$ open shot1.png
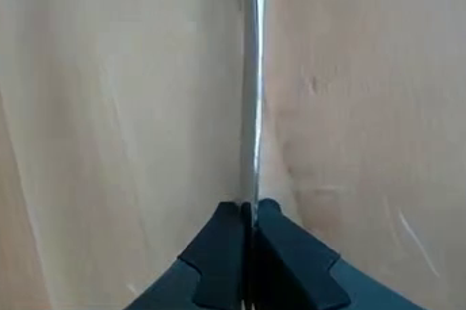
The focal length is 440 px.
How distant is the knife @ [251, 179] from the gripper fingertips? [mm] 13mm
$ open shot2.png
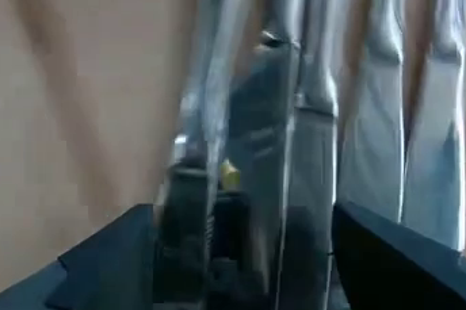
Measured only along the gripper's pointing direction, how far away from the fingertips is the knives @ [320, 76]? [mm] 32mm
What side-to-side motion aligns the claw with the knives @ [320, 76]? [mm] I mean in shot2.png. 23mm right
